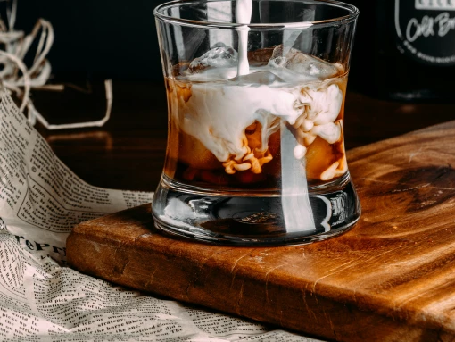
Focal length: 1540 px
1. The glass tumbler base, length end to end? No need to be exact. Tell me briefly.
Best guess, 3 in.
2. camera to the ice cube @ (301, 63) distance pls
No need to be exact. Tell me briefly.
24 in.
